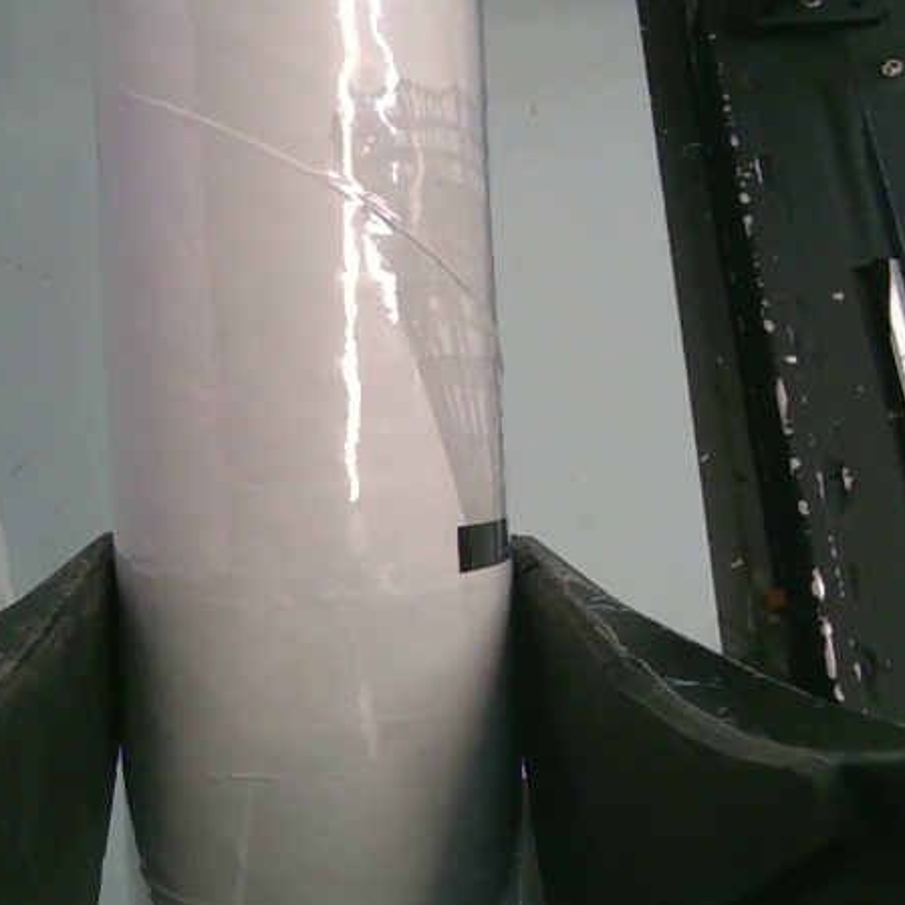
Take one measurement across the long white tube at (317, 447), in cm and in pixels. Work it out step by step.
Physical size ~ 5.3 cm
Endpoints: (115, 457), (498, 439)
Size in pixels = sqrt((498 - 115)**2 + (457 - 439)**2) = 383 px
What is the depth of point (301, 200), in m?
0.108
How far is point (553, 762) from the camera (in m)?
0.113
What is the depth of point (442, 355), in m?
0.114
